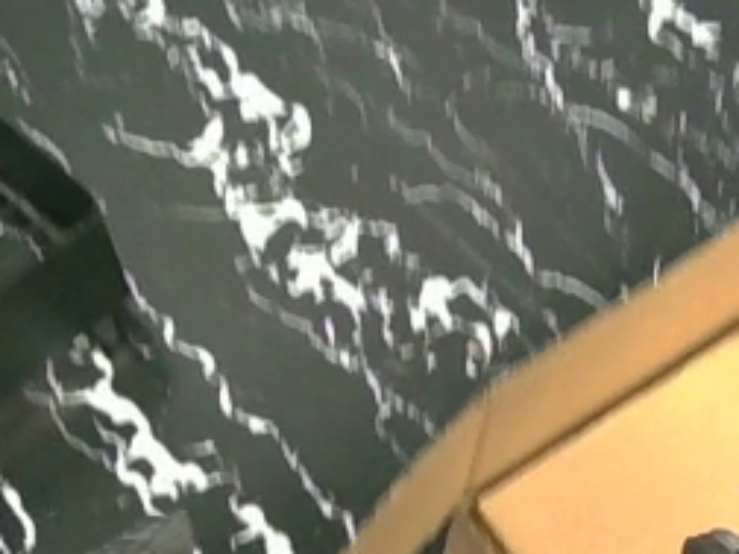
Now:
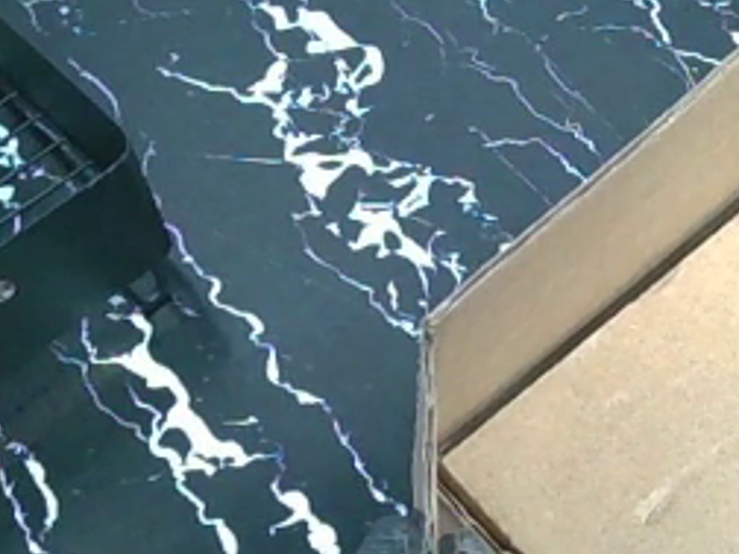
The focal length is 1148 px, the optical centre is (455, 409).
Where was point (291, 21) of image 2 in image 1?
[224, 85]
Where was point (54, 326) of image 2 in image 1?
[23, 367]
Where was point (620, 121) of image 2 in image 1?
[522, 167]
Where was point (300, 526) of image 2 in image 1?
[257, 537]
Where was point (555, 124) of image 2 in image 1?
[466, 173]
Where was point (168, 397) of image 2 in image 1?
[131, 428]
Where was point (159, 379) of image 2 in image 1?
[123, 412]
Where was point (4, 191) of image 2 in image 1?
out of view
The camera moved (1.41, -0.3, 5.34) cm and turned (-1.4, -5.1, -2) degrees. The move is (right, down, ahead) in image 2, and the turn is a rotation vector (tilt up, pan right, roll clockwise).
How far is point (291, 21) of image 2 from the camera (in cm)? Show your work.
Match in image 1: (224, 85)
Lens distortion: small
Corrected for the turn = (224, 85) rotated by (1.4, 5.1, 2) degrees = (339, 53)
Shift in x = 339 − 291 = 48 px
Pixels from centre = 339 − 455 = -116 px
Depth = (focal length × move right − pixels from centre × move ahead) / shift = (1148 × 1.41 − (-116) × 5.34) / 48 = (1618.68 − (-619.44)) / 48 = 2238.12 / 48 = 46.6 cm
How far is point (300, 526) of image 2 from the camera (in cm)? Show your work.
Match in image 1: (257, 537)
Lens distortion: small
Corrected for the turn = (257, 537) rotated by (1.4, 5.1, 2) degrees = (357, 502)
Shift in x = 357 − 300 = 57 px
Pixels from centre = 357 − 455 = -98 px
Depth = (focal length × move right − pixels from centre × move ahead) / shift = (1148 × 1.41 − (-98) × 5.34) / 57 = (1618.68 − (-523.32)) / 57 = 2142 / 57 = 37.6 cm
